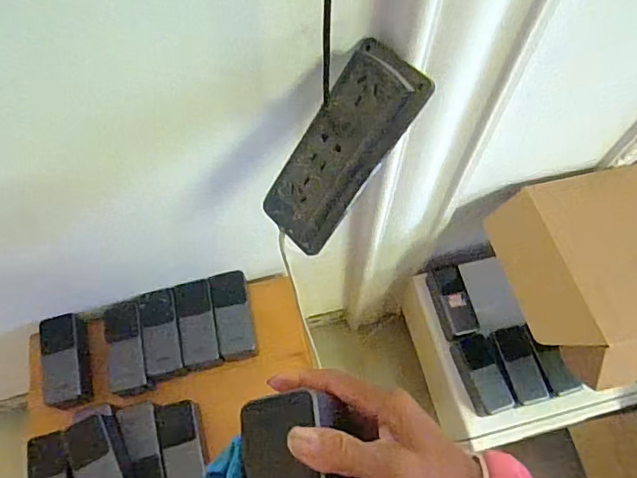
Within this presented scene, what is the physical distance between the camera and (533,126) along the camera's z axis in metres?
0.816

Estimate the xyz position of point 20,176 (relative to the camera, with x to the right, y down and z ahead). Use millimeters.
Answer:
(-675, -142, 1149)

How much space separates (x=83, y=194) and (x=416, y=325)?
839 millimetres

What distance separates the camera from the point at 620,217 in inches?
31.29

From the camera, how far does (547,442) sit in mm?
971

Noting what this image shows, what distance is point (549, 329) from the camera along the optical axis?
27.68 inches

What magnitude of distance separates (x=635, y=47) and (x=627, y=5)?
0.179 feet

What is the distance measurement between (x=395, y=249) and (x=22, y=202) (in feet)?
2.850

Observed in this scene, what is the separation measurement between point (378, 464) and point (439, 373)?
2.374 feet

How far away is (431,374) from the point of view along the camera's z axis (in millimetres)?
1008

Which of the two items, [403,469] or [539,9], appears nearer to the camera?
[403,469]

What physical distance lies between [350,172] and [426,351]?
654 mm

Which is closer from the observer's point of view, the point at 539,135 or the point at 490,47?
the point at 490,47

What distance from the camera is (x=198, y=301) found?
31.09 inches

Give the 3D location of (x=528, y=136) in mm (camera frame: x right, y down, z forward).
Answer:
(344, -168, 832)

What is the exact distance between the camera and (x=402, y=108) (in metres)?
0.410

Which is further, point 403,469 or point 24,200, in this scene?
point 24,200

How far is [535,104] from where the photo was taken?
0.795m

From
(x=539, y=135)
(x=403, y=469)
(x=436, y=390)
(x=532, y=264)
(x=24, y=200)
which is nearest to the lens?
(x=403, y=469)

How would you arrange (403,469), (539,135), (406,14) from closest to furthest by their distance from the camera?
1. (403,469)
2. (406,14)
3. (539,135)

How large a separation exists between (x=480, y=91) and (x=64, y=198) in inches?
40.48

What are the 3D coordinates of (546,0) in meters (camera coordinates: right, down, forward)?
(0.187, -0.195, 0.416)

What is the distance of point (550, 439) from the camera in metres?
0.969
